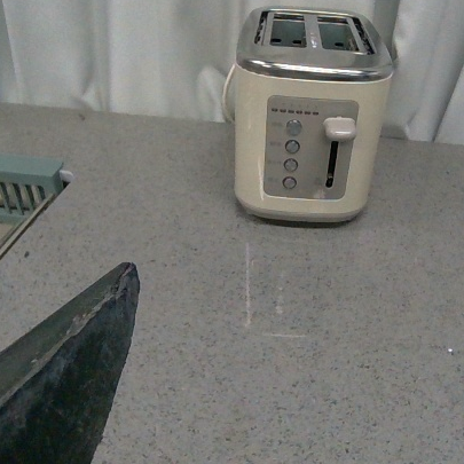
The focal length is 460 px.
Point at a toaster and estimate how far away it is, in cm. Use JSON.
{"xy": [313, 69], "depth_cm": 40.8}
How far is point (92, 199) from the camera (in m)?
0.54
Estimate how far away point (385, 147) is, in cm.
69.7
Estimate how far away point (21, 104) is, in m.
0.75
